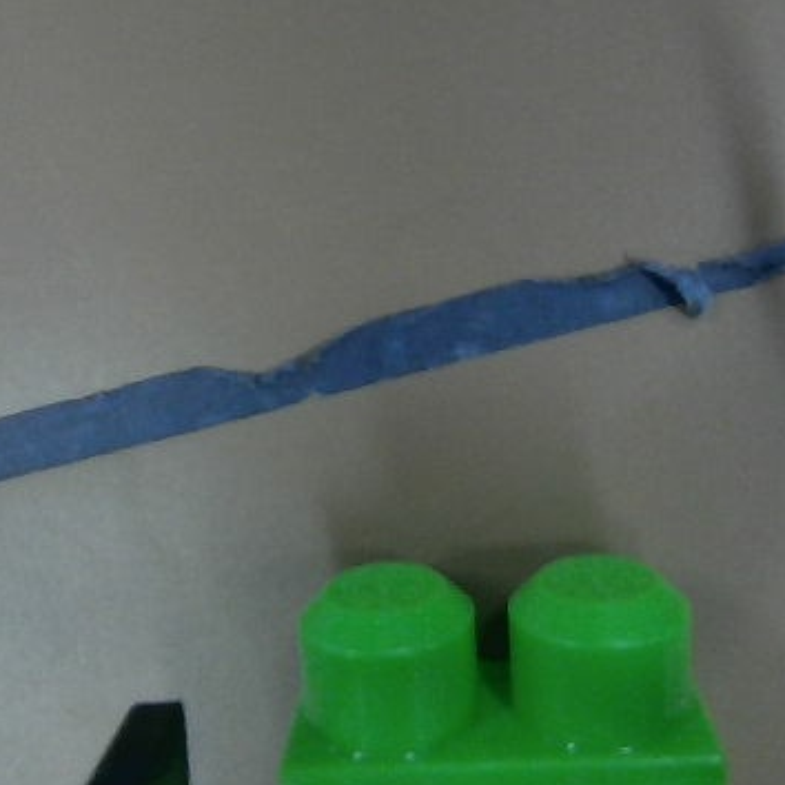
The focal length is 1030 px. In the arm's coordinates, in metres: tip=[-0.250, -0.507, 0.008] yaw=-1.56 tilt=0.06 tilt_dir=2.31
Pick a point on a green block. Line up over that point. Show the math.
Green block: at (564, 761)
Going straight down, the gripper lands at: (495, 721)
Gap right in the picture ≈ 0.009 m
Gap up in the picture ≈ 0.004 m
Picture right, in the arm's axes = (cos(yaw), sin(yaw)) = (cos(-1.56), sin(-1.56)) = (0.011, -1.000)
Picture up, in the arm's axes = (-sin(yaw), cos(yaw)) = (1.000, 0.011)
Move = gap right · picture right + gap up · picture up = 0.009 · (0.011, -1.000) + 0.004 · (1.000, 0.011) = (0.004, -0.009) m
Target = tip + move = (-0.250, -0.507) + (0.004, -0.009) = (-0.246, -0.516) m
Length of the move = √(0.004² + (-0.009)²) = 0.010 m
Lined up to begin with (within 0.02 m)? 0.010 < 0.02, so yes
